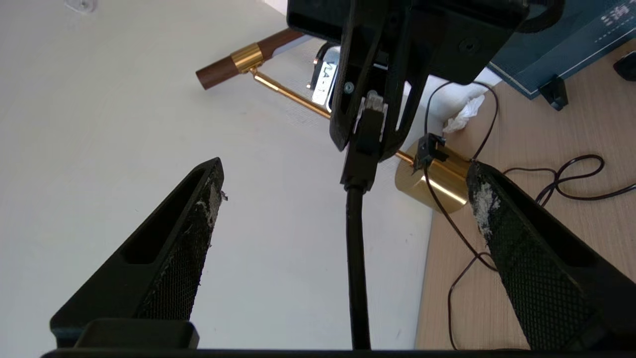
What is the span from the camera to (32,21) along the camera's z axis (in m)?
0.493

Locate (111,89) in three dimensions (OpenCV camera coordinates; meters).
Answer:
(-0.322, -0.143, 0.501)

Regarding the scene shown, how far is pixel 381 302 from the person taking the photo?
0.528 metres

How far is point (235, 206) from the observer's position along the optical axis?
0.499m

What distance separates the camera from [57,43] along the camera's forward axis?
0.496 m

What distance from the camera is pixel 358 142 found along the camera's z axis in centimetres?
12.3

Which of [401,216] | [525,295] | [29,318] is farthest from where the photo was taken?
[401,216]

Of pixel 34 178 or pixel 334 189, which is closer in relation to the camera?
pixel 34 178

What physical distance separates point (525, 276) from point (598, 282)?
0.018 meters

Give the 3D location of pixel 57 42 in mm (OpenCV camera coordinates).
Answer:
(-402, -214, 497)

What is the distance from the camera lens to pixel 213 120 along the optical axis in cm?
55.3

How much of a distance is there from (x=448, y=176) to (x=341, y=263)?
0.791 feet

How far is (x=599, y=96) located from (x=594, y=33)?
0.274 ft

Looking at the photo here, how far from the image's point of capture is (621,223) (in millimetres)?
347

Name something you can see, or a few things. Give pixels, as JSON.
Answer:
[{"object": "ethernet cable", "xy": [357, 248]}]

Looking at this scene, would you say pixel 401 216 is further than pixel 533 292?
Yes

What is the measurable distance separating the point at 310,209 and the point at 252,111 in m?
0.212

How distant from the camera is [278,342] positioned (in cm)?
43.6
